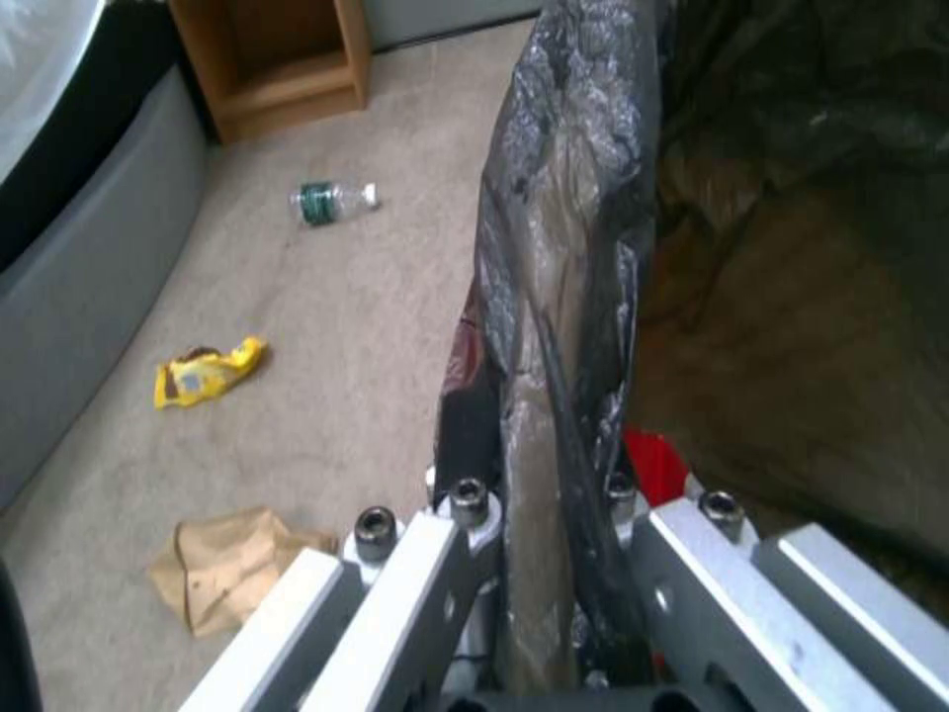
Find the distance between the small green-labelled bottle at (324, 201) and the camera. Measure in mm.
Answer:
998mm.
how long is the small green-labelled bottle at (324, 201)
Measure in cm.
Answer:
17.9cm.
